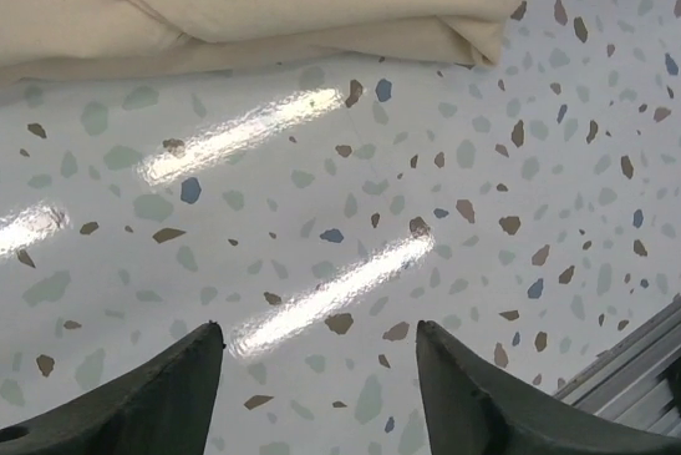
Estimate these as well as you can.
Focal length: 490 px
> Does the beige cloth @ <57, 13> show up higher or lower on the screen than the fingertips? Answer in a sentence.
In the camera image, the beige cloth @ <57, 13> appears higher than the fingertips.
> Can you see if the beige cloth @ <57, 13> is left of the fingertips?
Yes.
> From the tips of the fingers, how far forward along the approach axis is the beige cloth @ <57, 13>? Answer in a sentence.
In the gripper's forward direction, the gap from the tips to the beige cloth @ <57, 13> measures 13.8 cm.
